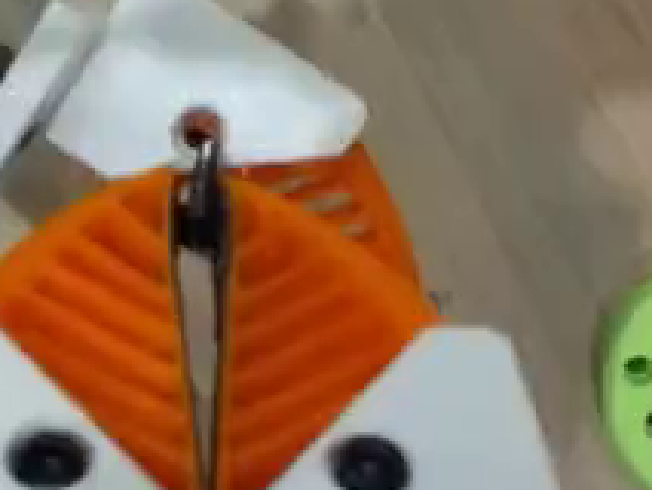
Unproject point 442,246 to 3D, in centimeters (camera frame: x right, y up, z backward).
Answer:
(3.8, 0.0, -39.1)

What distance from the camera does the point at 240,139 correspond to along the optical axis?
0.213m

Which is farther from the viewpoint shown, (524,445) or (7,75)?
(7,75)

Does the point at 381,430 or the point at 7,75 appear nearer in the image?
the point at 381,430

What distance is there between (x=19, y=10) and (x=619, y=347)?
232 millimetres

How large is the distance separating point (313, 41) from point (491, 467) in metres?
0.276

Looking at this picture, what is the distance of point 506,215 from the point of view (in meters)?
0.387

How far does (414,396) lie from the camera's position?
129 mm

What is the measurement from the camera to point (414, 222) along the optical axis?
0.390m

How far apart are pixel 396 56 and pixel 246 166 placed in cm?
17.4

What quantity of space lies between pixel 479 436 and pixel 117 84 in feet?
0.372

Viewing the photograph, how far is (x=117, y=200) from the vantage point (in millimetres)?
159

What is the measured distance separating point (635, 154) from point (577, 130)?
0.065ft

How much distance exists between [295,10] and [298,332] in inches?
10.09

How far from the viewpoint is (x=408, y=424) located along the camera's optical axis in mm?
126

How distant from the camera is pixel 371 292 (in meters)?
0.145

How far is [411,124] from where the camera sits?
0.383 m

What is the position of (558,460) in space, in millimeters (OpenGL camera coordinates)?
(78, -73, -403)

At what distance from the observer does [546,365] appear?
39.6cm

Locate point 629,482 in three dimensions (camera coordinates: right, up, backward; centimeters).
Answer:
(10.1, -7.9, -40.2)
